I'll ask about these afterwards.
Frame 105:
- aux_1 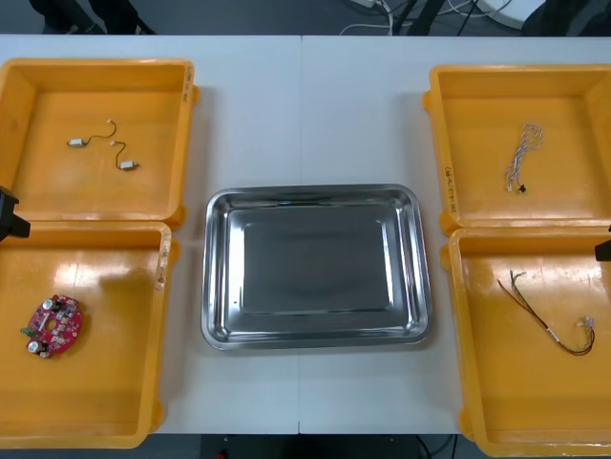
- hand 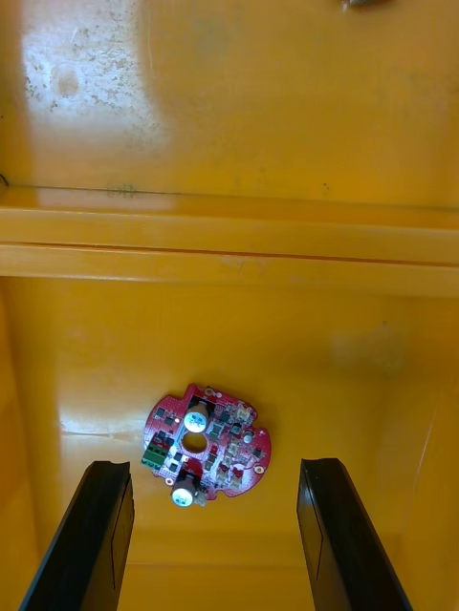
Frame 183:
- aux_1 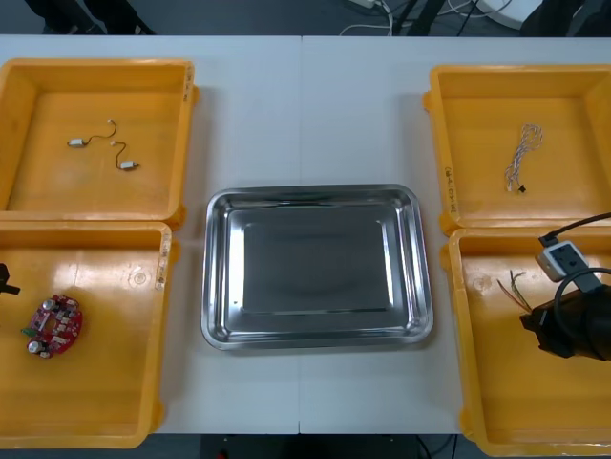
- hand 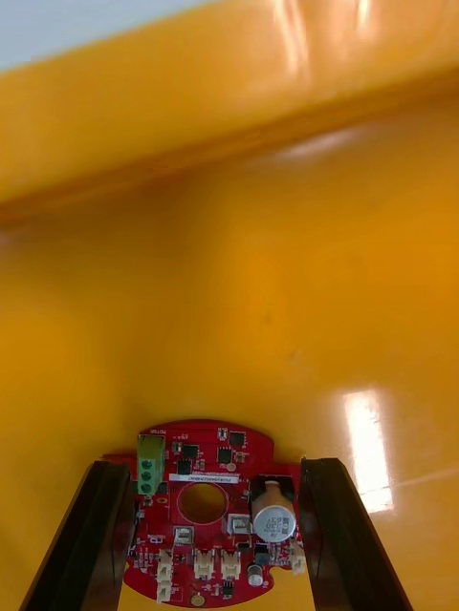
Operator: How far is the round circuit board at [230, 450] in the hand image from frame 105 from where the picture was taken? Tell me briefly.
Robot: 26.2 centimeters or so.
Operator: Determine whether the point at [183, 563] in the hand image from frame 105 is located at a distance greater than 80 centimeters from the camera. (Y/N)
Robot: N
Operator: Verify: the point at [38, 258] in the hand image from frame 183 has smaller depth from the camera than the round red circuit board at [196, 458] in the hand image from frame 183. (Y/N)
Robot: Y
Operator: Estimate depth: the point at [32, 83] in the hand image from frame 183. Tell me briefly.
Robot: Close to 11.3 centimeters.
